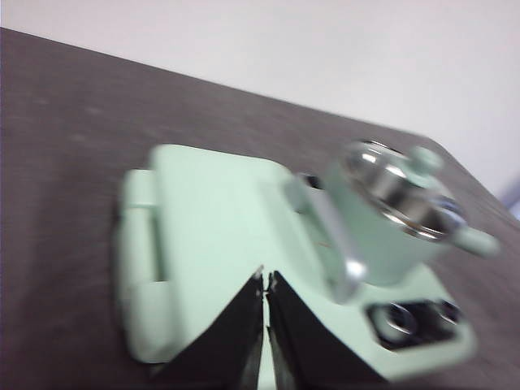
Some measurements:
Which way is the lid from the fingertips, left or right, and how far, in m? Just the number. Use signs: + is right.
0.14

Tool tip moves 0.2 m along its heading. Still short of the lid afterwards? (yes/no)
yes

